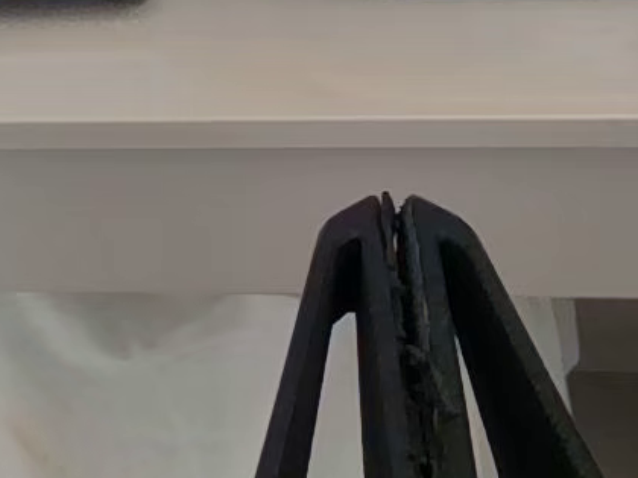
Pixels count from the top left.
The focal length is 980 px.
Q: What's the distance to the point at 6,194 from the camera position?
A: 0.446 m
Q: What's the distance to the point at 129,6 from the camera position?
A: 0.505 m
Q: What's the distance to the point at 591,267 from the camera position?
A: 0.462 m
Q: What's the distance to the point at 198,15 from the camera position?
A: 0.496 m
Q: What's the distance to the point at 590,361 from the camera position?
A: 0.965 m
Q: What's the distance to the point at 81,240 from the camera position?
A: 0.462 m
